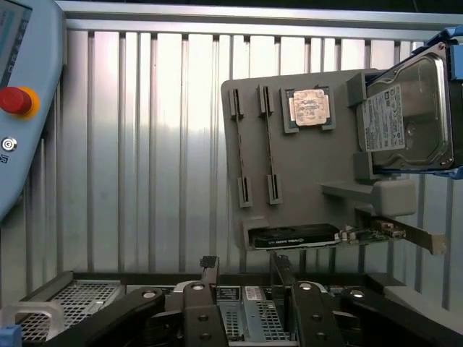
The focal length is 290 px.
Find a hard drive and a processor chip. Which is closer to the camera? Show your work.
Hard drive: at (404, 122), depth ≈ 26.9 cm
Processor chip: at (311, 101), depth ≈ 34.9 cm
Comparison: 26.9 < 34.9
Closer to the camera: hard drive
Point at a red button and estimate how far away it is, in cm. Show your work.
Pixel: (15, 100)
Endpoints: (16, 87), (16, 113)
Span in pixels = 113 − 87 = 26 px
Actual span ≈ 2.8 cm
Depth = focal length × actual span ÷ span in pixels = 290 × 2.8 ÷ 26 = 31.2 cm
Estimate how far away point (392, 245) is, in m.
0.380
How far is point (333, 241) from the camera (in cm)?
29.4
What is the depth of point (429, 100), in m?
0.235
